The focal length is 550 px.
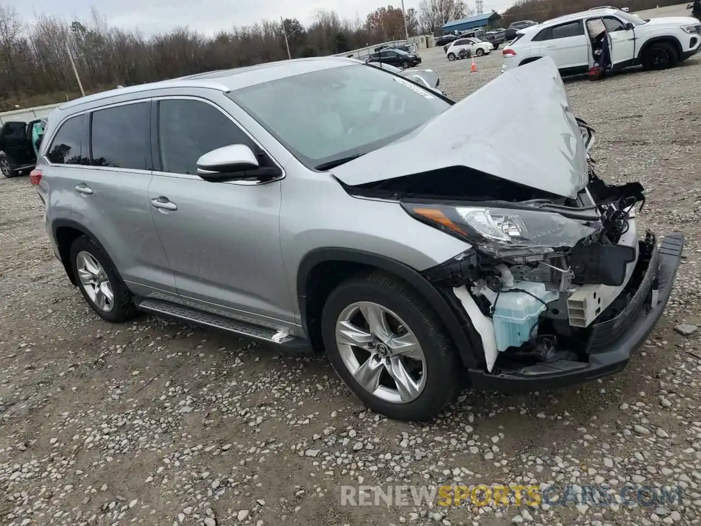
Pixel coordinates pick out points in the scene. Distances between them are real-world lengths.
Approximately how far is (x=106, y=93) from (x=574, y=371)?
12.9ft

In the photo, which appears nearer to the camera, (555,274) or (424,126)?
(555,274)

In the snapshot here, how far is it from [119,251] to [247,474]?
7.14ft

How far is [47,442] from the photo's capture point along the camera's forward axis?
344 cm

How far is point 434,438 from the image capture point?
9.36ft

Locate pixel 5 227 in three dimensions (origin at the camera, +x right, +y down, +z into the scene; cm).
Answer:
(-613, -63, 979)

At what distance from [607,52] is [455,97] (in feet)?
13.1

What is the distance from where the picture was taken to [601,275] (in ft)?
8.07

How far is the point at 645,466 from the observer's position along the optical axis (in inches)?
96.5

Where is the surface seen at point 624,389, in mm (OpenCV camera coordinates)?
(1462, 676, 2939)

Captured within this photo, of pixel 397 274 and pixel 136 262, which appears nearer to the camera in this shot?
pixel 397 274

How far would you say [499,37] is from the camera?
165ft

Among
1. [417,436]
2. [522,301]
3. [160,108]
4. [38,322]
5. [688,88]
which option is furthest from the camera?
[688,88]

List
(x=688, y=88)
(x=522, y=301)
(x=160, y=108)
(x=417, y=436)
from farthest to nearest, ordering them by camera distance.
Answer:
(x=688, y=88) → (x=160, y=108) → (x=417, y=436) → (x=522, y=301)

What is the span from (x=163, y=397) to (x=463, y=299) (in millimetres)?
2280

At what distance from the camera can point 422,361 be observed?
269cm

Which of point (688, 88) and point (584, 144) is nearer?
point (584, 144)

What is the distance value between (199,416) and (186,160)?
5.32 ft

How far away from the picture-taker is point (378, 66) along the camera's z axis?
4.30 m

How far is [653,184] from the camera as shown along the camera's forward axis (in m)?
6.09

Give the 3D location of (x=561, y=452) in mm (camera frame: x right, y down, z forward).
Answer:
(1000, 899, 2611)

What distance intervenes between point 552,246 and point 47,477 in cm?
298

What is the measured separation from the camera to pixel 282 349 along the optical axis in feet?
10.6
